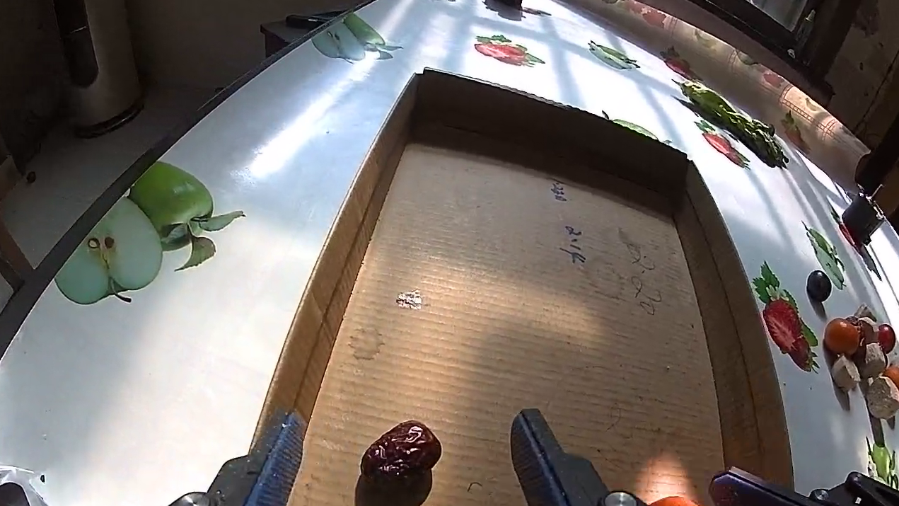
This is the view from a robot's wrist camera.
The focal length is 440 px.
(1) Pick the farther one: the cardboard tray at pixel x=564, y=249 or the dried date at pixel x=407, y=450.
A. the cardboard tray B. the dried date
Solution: A
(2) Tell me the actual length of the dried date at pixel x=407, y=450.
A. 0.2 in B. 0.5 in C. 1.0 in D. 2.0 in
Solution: C
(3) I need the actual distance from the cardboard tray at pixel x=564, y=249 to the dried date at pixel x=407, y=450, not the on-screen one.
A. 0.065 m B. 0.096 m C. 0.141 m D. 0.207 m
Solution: C
